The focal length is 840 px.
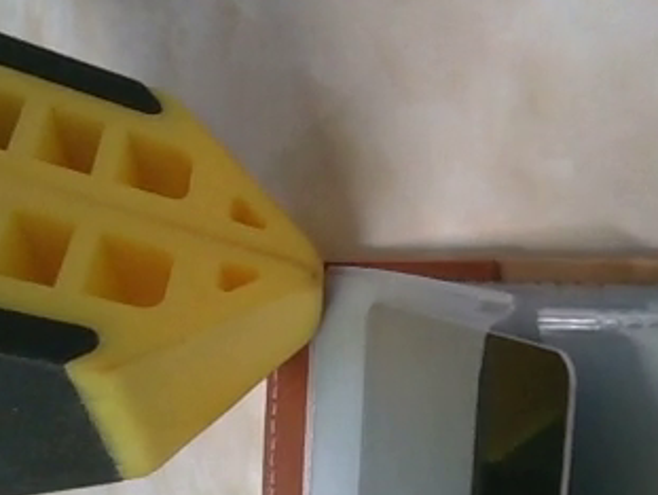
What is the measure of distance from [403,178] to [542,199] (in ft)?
0.092

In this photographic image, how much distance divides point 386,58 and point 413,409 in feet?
0.172

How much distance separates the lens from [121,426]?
0.118 meters

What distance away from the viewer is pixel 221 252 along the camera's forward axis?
4.84 inches

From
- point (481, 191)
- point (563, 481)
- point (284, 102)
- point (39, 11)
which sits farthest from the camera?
point (39, 11)

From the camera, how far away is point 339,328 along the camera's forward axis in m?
0.133

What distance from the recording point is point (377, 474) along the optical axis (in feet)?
0.392

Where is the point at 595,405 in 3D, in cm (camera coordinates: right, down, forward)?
(2.9, 1.7, 8.7)

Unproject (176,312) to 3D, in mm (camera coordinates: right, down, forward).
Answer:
(-20, 9, 116)

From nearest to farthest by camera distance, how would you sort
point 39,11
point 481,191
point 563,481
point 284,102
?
point 563,481 < point 481,191 < point 284,102 < point 39,11

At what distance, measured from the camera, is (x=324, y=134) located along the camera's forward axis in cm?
14.1

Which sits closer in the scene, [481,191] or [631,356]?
[631,356]

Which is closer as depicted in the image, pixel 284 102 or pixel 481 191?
pixel 481 191

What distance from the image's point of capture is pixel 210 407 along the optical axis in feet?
0.422

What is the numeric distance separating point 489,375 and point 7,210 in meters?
0.066

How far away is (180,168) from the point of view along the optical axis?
13.3 cm

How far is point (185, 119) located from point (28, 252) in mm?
32

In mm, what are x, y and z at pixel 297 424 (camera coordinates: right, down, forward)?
(-5, 31, 148)

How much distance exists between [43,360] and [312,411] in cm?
5.1

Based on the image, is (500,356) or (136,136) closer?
(500,356)

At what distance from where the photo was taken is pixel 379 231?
0.130 metres

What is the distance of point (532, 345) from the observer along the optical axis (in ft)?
0.285
